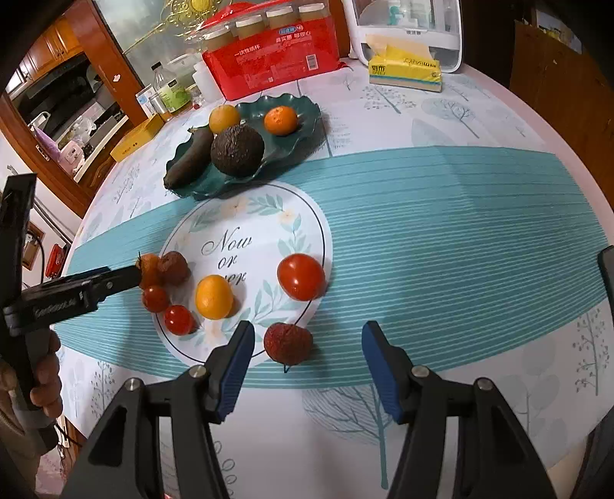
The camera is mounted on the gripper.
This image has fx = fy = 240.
- Taking depth into account, what's the distance between the surface at (354,326) and the surface at (393,343)? Answer in meters. A rough figure will do.
- 0.03 m
- How far back from the lens is the surface at (248,448)? Answer in meters. A rough figure will do.
- 0.13 m
- Along the viewing direction, how far away is the surface at (307,464)? Answer in meters. A rough figure will do.
- 0.12 m
- Give me the range from the camera to the surface at (354,326). Answer in meters. A rough figure will do.
- 0.16 m
